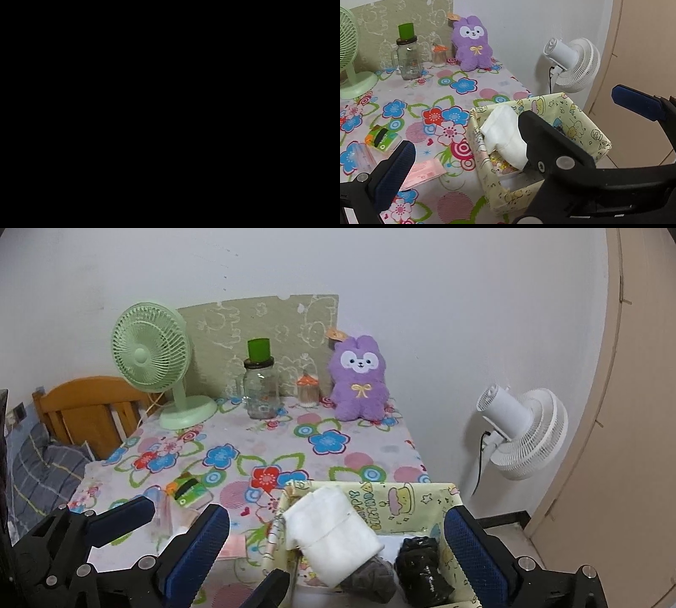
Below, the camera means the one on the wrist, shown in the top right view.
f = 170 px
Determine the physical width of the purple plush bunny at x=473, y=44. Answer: 13.3 cm, roughly.
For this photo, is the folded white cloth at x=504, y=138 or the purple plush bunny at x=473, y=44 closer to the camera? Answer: The folded white cloth.
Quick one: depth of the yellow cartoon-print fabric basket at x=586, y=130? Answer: About 25.0 cm.
